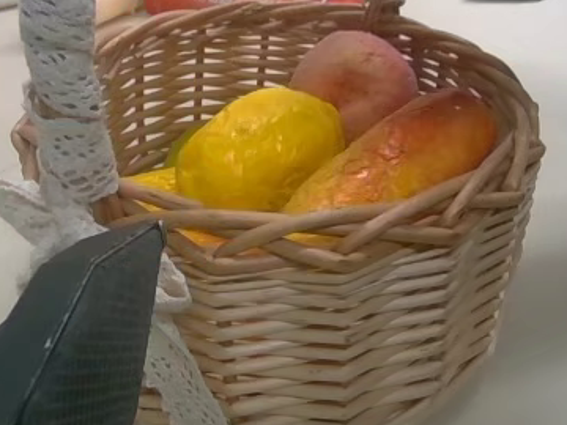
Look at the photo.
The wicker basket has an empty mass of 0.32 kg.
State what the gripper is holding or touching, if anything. The gripper doesn't appear to be holding anything, though its dark finger is right in front of the basket and may be touching it.
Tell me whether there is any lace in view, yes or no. Yes, there is lace in view.
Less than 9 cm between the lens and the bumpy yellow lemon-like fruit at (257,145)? nope
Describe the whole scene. A woven wicker basket holding several pieces of fruit or imitation fruit sits on a pale surface. White lace is wrapped around its handle, and a dark gripper finger reaches in from the lower left. A few partly visible items, including something red, are in the background.
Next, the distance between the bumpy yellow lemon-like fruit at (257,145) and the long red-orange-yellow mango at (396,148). 5.1 cm
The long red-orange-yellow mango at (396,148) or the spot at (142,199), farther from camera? the long red-orange-yellow mango at (396,148)
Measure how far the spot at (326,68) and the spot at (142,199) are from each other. 12.0 cm
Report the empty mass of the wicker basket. The wicker basket has an empty mass of 0.32 kg.
